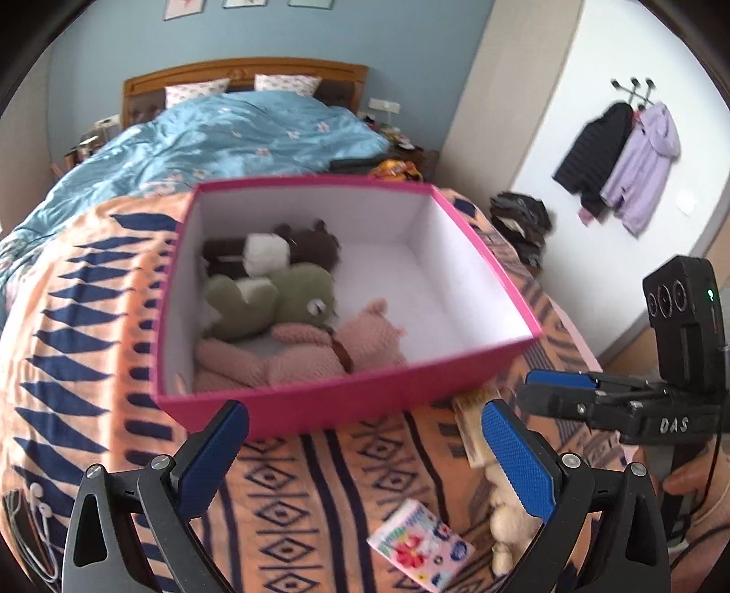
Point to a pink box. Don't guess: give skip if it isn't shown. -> (346,401)
